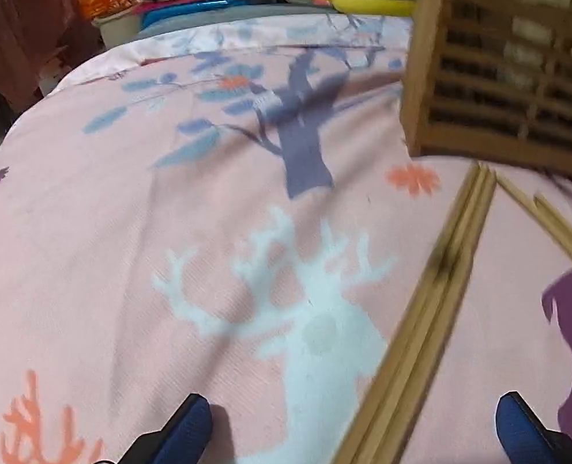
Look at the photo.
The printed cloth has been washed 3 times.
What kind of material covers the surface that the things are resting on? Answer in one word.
Fabric
The spot at pixel x=133, y=295 closer than the spot at pixel x=521, y=198? Yes or no?
Yes
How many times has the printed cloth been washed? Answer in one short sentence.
The printed cloth has been washed 3 times.
what is distance of the pink cloth at pixel x=83, y=274 to the camera
(Unit: cm)
15.3 centimetres
depth from camera for the slatted wooden holder at pixel x=519, y=78
(Unit: cm)
15.6 centimetres
Can you tell if the spot at pixel x=515, y=384 is closer to the camera than the spot at pixel x=554, y=111? Yes or no?
Yes
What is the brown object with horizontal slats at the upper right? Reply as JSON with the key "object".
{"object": "slatted box or holder"}
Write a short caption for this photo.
Thin sticks and a slatted box on patterned cloth
